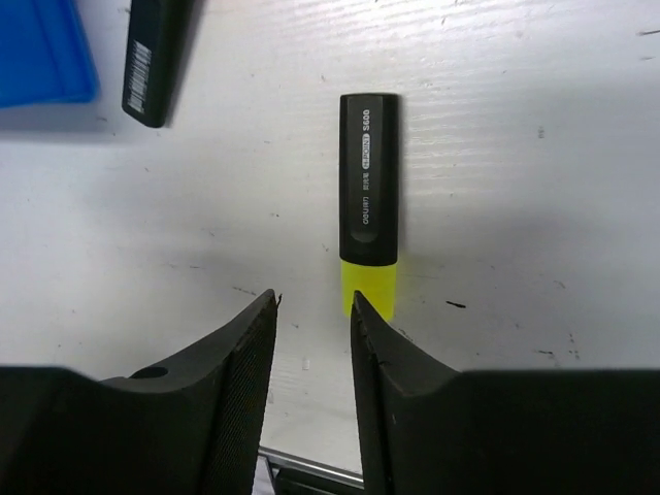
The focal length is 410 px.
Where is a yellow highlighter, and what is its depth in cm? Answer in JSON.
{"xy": [367, 116], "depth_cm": 16.0}
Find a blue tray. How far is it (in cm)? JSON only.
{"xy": [46, 66], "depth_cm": 17.8}
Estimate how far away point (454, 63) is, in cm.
15.0
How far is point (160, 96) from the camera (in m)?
0.193
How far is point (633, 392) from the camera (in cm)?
3.3
